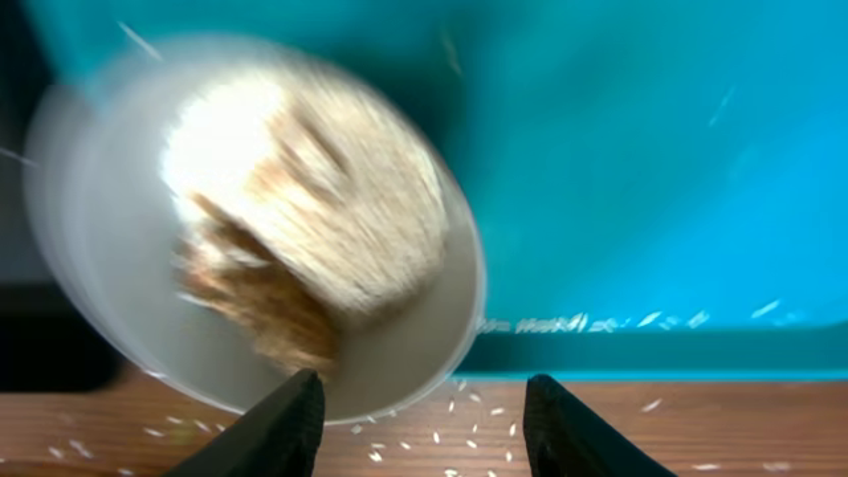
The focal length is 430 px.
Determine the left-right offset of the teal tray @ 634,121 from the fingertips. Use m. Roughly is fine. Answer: 0.07 m to the right
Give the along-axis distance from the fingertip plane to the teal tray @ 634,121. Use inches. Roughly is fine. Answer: about 3 in
